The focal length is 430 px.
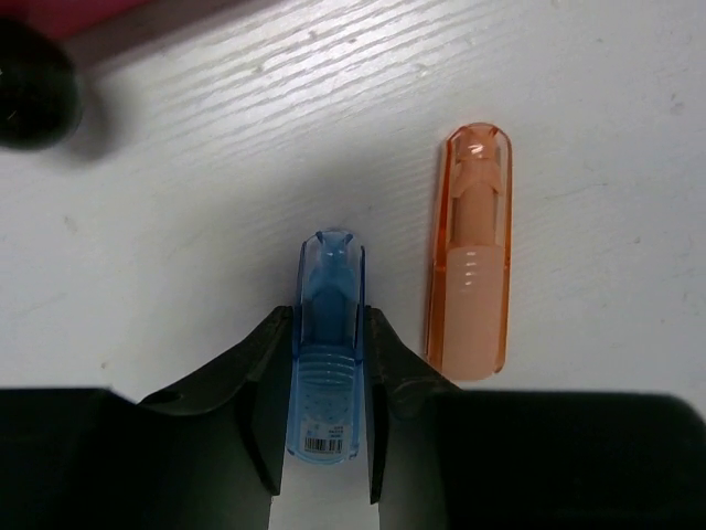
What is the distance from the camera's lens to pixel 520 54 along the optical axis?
131 mm

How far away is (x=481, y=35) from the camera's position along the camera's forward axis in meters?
0.130

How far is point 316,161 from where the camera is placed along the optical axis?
0.139 meters

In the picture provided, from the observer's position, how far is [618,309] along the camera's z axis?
0.157 meters

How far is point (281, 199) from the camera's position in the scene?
14.2 cm

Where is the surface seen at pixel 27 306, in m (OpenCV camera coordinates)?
(-0.111, 0.013, 0.150)

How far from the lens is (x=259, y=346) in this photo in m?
0.106

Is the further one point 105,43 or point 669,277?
point 669,277

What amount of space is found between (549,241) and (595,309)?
0.108ft

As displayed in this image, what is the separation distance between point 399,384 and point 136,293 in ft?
0.355

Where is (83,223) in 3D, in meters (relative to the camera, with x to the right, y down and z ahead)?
(-0.087, -0.015, 0.142)

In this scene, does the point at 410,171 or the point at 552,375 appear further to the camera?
the point at 552,375

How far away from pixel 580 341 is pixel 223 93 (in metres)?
0.152

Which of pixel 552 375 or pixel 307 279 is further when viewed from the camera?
pixel 552 375

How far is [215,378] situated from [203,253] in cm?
7.0

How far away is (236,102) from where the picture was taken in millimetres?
133

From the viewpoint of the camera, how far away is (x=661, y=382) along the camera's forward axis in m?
0.167
